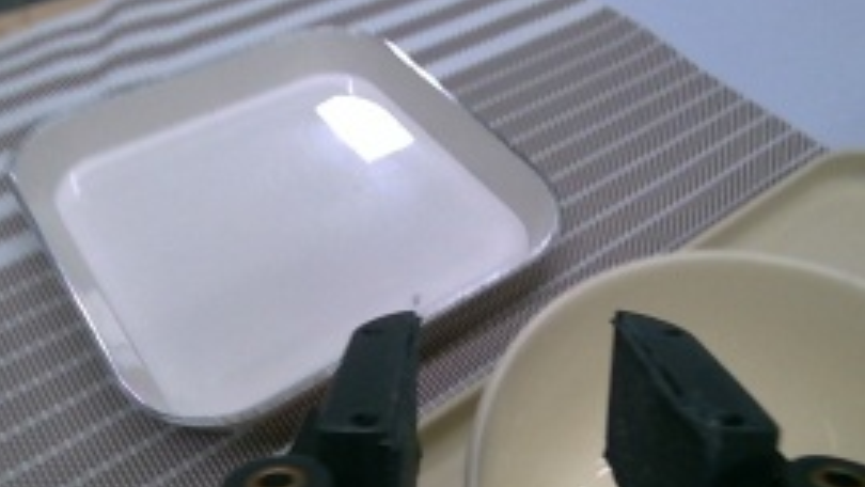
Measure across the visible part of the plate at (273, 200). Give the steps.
Physical size ≈ 15.2 cm
Opposite edges: (80, 310), (457, 105)
Size in pixels = √((457 - 80)² + (310 - 105)²) = 429 px
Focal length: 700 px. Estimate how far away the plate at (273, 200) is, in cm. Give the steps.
Depth = focal length × physical size / size in pixels = 700 × 15.2 / 429 = 24.8 cm
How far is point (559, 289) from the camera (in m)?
0.234
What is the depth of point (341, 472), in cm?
7.6
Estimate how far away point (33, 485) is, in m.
0.184
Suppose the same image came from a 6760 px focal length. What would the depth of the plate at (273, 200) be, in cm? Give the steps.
Depth = focal length × physical size / size in pixels = 6760 × 15.2 / 429 = 239.5 cm
